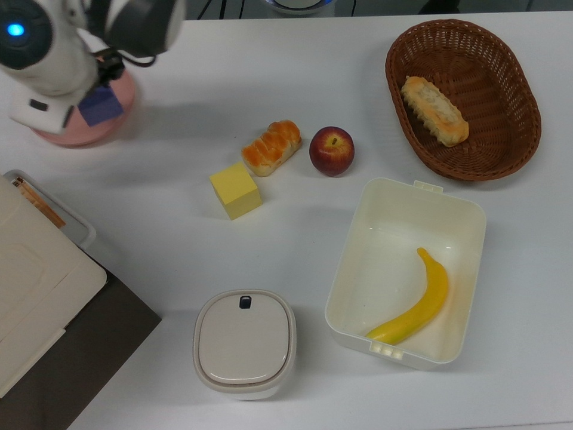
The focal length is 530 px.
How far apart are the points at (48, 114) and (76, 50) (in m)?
0.13
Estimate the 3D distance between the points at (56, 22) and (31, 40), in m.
0.03
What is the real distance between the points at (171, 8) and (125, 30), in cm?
5.5
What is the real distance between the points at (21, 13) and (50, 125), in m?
0.18
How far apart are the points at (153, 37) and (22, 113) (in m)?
0.21
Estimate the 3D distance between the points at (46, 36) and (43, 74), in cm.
4.2
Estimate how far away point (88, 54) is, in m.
0.63
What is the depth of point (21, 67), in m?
0.53
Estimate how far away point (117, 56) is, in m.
0.77
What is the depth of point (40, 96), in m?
0.65
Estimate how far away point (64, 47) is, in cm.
53.4
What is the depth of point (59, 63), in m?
0.54
